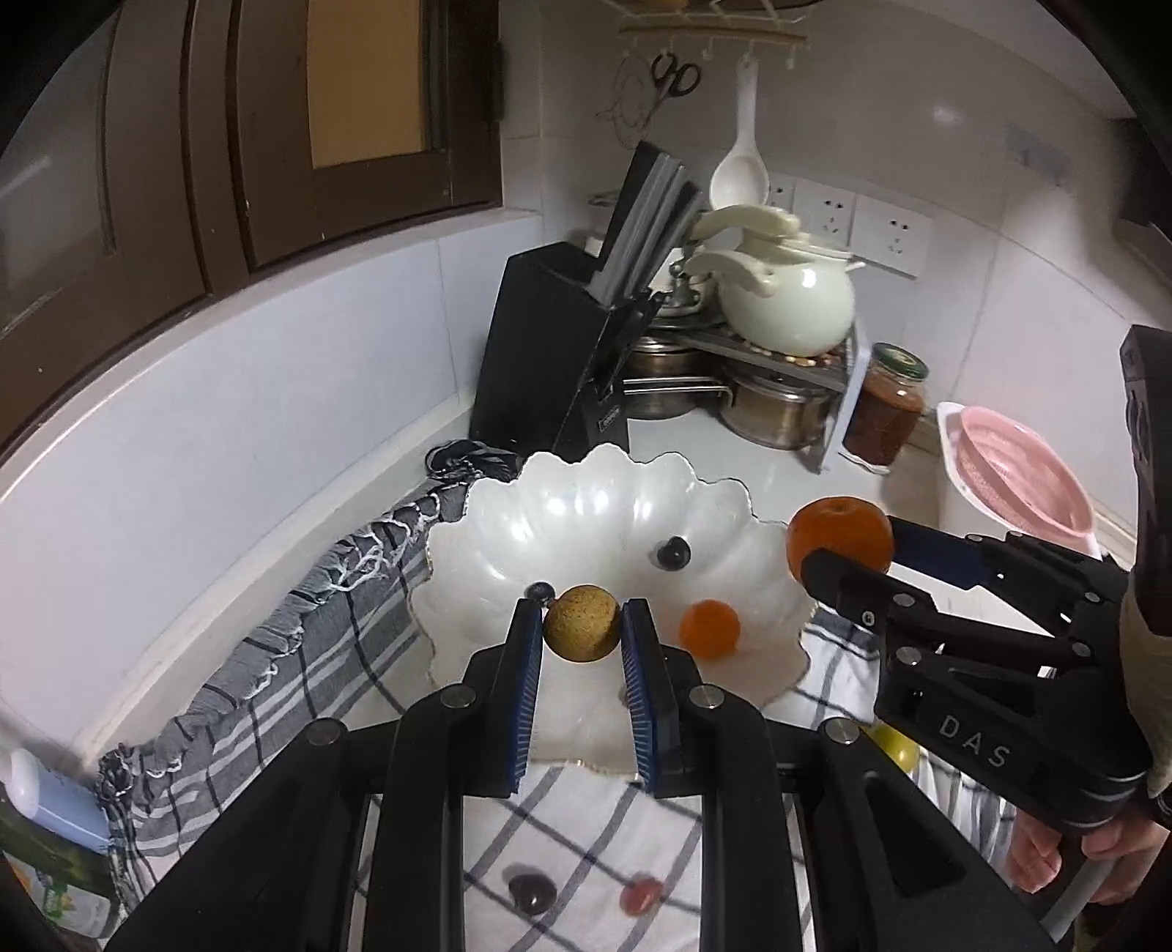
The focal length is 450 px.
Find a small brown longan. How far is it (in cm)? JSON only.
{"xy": [583, 625], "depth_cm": 11.7}
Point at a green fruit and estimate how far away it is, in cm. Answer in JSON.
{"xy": [896, 745], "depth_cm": 21.2}
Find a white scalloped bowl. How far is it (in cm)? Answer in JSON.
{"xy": [587, 513], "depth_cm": 40.0}
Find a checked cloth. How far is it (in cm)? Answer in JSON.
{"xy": [587, 828], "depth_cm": 22.8}
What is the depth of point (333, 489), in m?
0.386
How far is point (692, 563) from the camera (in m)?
0.379
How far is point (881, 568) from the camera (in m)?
0.146
